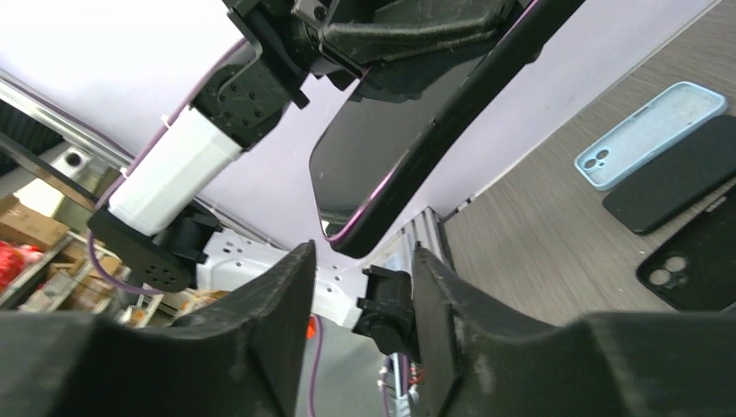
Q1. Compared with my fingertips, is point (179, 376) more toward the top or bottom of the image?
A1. bottom

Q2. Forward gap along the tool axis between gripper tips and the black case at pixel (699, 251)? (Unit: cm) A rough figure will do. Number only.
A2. 10

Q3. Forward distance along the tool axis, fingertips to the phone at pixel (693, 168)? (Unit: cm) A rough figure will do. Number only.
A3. 19

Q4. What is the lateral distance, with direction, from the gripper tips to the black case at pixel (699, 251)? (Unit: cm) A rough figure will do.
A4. right 30

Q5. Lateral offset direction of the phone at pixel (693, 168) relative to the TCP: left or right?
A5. right

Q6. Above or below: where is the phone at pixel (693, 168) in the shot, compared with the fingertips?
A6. above

